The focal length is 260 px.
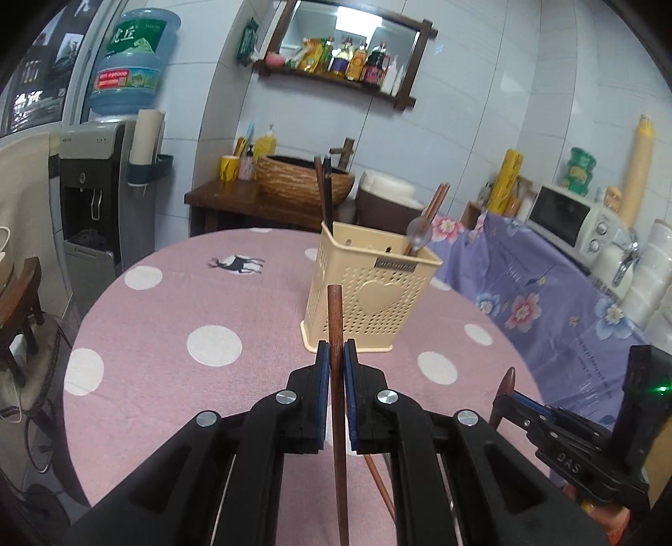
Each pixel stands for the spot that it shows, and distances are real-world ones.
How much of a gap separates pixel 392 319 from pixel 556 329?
697 mm

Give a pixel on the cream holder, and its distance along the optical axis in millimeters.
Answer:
(370, 294), 292 millimeters

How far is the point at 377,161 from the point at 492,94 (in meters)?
0.815

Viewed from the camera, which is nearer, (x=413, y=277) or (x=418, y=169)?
(x=413, y=277)

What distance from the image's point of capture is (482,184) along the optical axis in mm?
1224

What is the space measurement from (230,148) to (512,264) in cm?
135.8

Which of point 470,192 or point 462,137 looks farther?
point 470,192

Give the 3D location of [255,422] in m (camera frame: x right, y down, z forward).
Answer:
(-0.024, 0.041, 0.065)

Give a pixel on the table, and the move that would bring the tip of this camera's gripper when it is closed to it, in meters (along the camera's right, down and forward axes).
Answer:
[168,303], offset (-0.243, -0.004, 0.186)

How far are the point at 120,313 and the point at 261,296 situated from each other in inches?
8.93

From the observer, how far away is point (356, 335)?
332 mm

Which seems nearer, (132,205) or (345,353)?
(345,353)

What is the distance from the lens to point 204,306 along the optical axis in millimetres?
336

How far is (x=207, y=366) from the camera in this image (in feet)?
0.843

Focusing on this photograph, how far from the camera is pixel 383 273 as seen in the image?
0.281m

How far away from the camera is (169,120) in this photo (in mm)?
634

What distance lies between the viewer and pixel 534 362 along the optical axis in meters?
0.632

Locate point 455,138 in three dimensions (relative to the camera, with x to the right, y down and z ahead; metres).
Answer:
(0.617, -0.748, 1.091)

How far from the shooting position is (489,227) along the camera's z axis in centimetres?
106.6
